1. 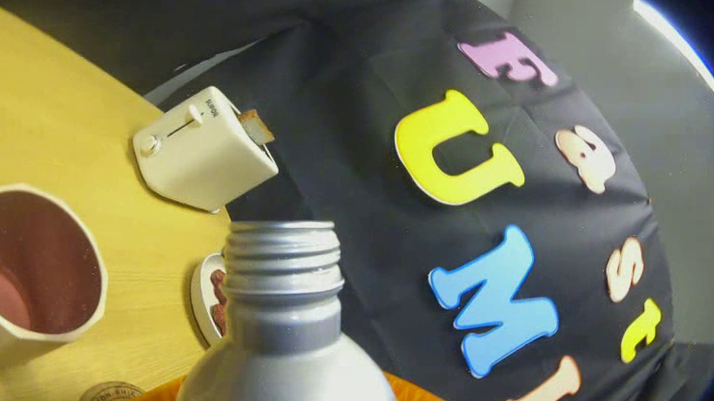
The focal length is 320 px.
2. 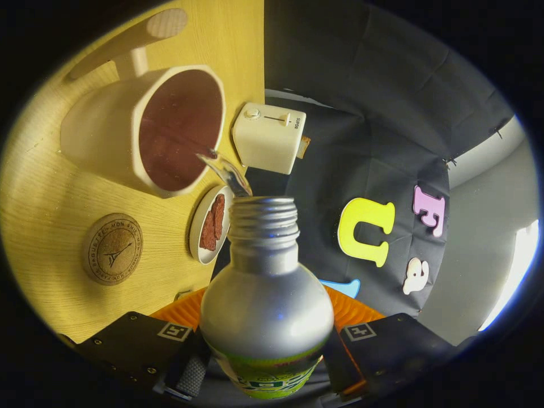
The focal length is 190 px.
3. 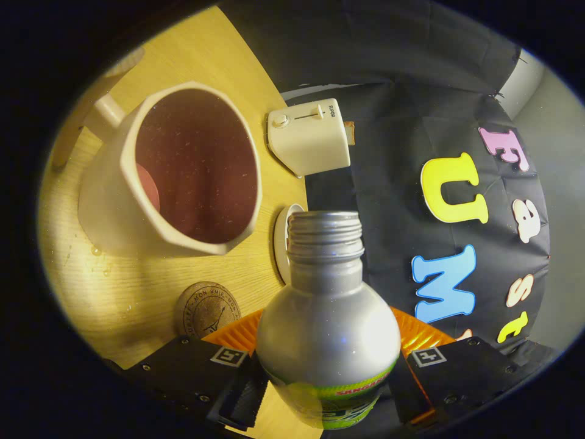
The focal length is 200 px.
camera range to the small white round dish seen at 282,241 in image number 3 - 0.32 meters
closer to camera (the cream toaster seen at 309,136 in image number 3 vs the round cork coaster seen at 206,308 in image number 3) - The round cork coaster
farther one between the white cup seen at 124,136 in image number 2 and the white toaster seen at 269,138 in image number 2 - The white toaster
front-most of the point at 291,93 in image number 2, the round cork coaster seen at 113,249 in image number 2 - The round cork coaster seen at 113,249 in image number 2
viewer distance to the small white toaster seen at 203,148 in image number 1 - 0.38 meters
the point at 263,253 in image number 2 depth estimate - 0.08 meters
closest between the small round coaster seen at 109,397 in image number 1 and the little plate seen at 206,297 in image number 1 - The small round coaster
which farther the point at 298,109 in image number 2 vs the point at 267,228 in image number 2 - The point at 298,109 in image number 2
